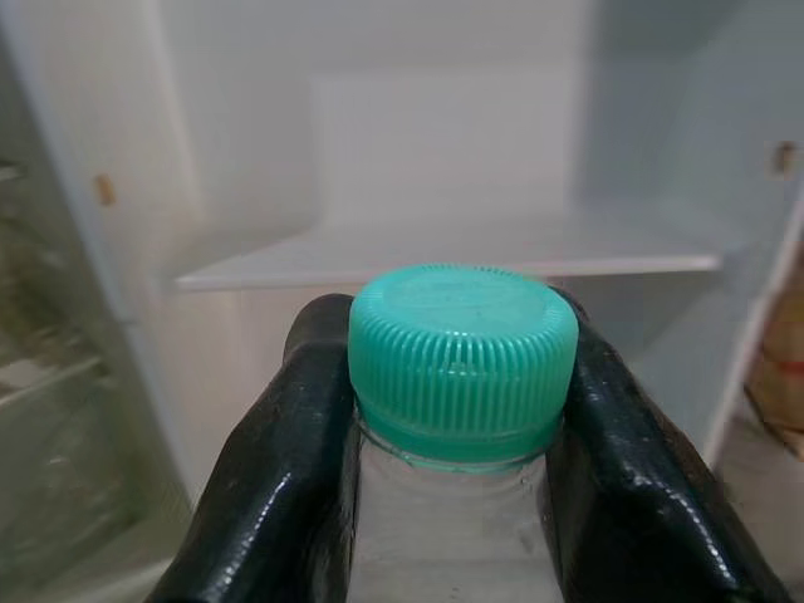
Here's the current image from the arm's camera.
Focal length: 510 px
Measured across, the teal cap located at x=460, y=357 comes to 1.1 inches.
